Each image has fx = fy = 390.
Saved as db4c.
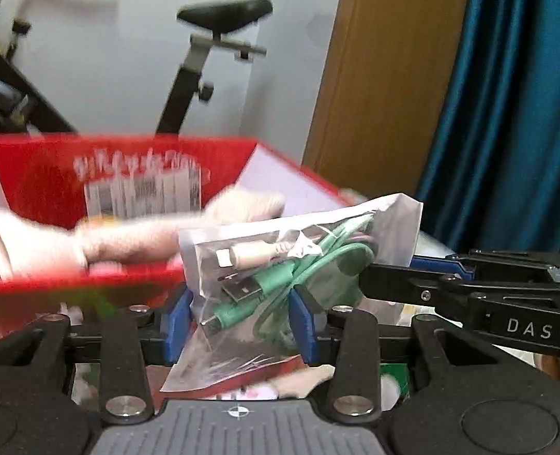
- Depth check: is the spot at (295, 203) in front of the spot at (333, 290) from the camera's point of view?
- No
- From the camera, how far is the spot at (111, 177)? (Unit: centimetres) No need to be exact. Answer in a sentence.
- The spot at (111, 177) has a depth from the camera of 37 cm.
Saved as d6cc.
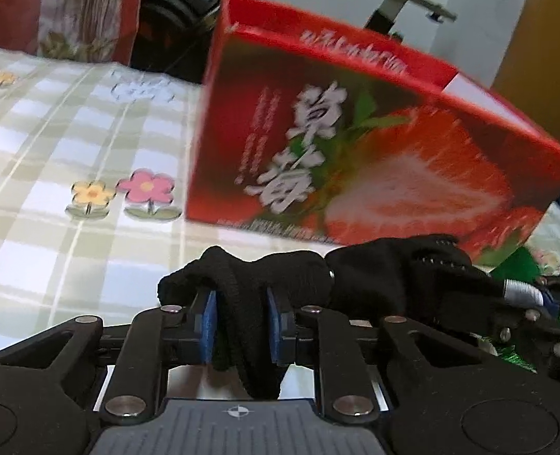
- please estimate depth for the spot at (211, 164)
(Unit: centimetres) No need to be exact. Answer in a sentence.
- In camera coordinates, the spot at (211, 164) has a depth of 23 cm.
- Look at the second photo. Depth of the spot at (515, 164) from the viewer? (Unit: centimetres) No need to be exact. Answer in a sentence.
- The image puts the spot at (515, 164) at a depth of 26 cm.
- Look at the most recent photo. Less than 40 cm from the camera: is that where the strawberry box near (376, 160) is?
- Yes
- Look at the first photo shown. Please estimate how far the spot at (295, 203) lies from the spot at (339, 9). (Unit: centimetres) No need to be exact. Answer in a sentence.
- The straight-line distance between the spot at (295, 203) and the spot at (339, 9) is 55 cm.
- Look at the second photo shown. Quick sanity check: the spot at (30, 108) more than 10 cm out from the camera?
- Yes
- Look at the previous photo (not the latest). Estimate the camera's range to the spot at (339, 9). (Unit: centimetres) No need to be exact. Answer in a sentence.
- The image puts the spot at (339, 9) at a depth of 72 cm.
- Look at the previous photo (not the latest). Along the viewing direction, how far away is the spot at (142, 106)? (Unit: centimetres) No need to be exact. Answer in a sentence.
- Relative to the camera, the spot at (142, 106) sits at a depth of 119 cm.
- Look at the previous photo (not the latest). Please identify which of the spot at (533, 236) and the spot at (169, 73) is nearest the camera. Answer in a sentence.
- Of the spot at (533, 236) and the spot at (169, 73), the one in front from the camera's view is the spot at (533, 236).
